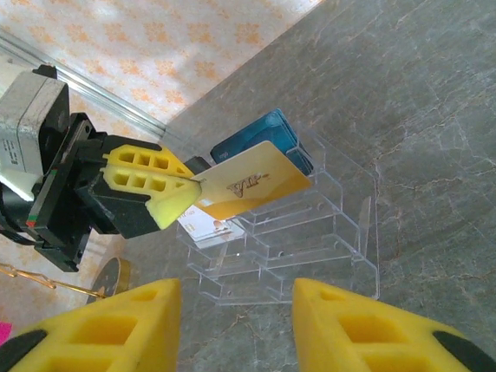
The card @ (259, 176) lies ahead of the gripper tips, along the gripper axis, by 131 millimeters.
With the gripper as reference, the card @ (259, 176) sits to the right.
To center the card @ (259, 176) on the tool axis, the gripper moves 15 millimeters to the right and 31 millimeters down.
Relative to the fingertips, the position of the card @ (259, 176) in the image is higher.
